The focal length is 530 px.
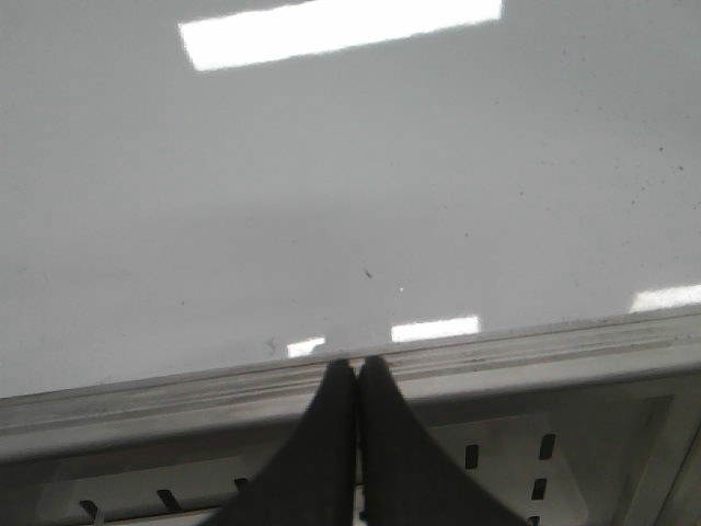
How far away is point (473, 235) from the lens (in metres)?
0.18

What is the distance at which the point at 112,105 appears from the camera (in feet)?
0.60

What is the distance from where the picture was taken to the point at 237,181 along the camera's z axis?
0.596ft

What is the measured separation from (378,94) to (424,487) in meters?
0.14

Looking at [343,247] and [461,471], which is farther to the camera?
[343,247]

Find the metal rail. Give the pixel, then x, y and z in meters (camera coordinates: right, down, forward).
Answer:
(527, 342), at (0.057, 0.030, 0.178)

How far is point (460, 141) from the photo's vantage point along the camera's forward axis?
182 millimetres

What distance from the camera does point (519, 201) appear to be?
7.12 inches

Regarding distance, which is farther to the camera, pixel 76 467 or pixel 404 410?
pixel 76 467

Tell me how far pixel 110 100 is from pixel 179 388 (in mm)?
99

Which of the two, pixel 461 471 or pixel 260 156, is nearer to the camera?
pixel 461 471

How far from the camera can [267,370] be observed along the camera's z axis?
178 millimetres

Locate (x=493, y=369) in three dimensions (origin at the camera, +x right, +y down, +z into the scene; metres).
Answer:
(0.045, 0.039, 0.176)

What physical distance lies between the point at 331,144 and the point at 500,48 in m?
0.07

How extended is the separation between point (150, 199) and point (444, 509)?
0.489ft

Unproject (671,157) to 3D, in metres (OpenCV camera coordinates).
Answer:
(0.106, -0.032, 0.182)

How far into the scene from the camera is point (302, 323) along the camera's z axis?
0.18 meters

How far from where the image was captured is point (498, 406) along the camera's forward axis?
0.579 feet
